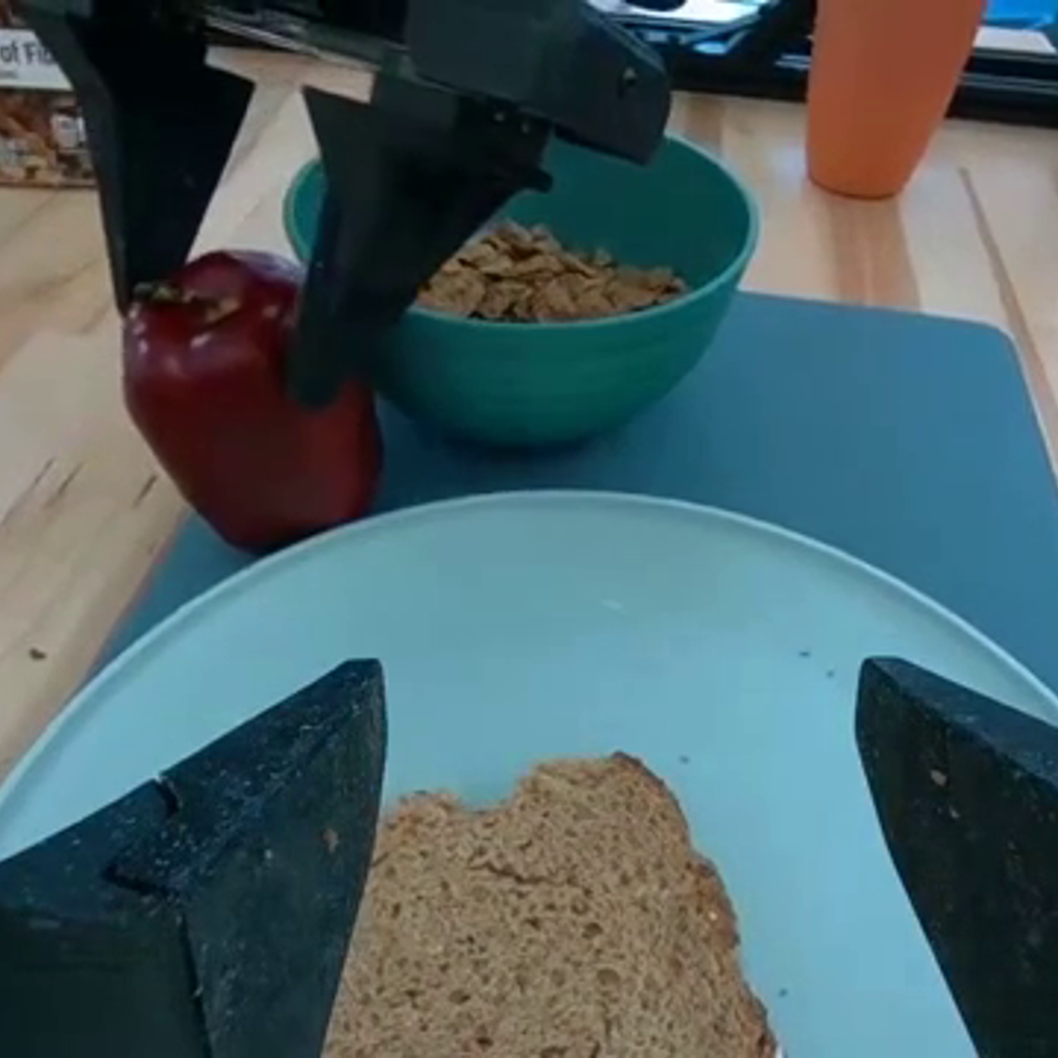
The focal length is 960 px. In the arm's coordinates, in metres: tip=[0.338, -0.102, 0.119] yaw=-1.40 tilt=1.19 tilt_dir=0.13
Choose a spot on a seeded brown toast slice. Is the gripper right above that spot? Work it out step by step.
Seeded brown toast slice: at (545, 936)
Going straight down, the gripper lands at: (549, 1036)
Gap right in the image ≈ -0.001 m
Gap up in the image ≈ 0.019 m
Image right, in the arm's axes = (cos(yaw), sin(yaw)) = (cos(-1.40), sin(-1.40)) = (0.170, -0.985)
Image up, in the arm's axes = (-sin(yaw), cos(yaw)) = (0.985, 0.170)
Move = gap right × image right + gap up × image up = -0.001 × (0.170, -0.985) + 0.019 × (0.985, 0.170) = (0.019, 0.004) m
New position = tip + move = (0.338, -0.102) + (0.019, 0.004) = (0.357, -0.098) m
Distance to move = √(0.019² + 0.004²) = 0.019 m
Lined up (within 0.02 m)? 0.019 < 0.02, so yes
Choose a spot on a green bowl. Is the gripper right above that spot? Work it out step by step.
Green bowl: at (512, 383)
Going straight down, the gripper lands at: (549, 1036)
Gap right in the image ≈ -0.012 m
Gap up in the image ≈ 0.159 m
Image right, in the arm's axes = (cos(yaw), sin(yaw)) = (cos(-1.40), sin(-1.40)) = (0.170, -0.985)
Image up, in the arm's axes = (-sin(yaw), cos(yaw)) = (0.985, 0.170)
Move = gap right × image right + gap up × image up = -0.012 × (0.170, -0.985) + 0.159 × (0.985, 0.170) = (0.155, 0.039) m
New position = tip + move = (0.338, -0.102) + (0.155, 0.039) = (0.493, -0.063) m
Distance to move = √(0.155² + 0.039²) = 0.160 m
Lined up (within 0.02 m)? 0.160 ≥ 0.02, so no
